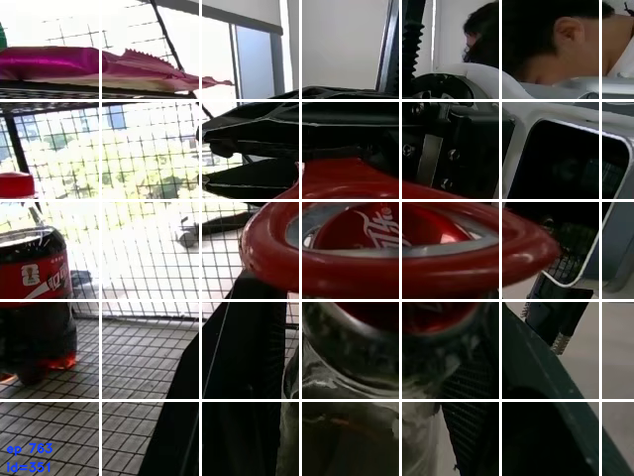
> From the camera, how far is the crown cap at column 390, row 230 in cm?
6.8
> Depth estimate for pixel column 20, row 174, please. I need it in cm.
27.3
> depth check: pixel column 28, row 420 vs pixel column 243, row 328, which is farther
pixel column 28, row 420
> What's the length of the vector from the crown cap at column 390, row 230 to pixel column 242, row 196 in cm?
6.5
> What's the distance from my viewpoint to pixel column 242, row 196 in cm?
12.1
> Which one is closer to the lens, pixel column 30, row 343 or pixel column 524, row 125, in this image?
pixel column 524, row 125
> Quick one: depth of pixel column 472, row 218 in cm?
7.1
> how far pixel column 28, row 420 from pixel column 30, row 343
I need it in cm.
6.1
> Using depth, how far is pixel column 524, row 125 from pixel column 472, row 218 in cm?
6.0
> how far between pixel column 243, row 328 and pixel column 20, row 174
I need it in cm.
29.3
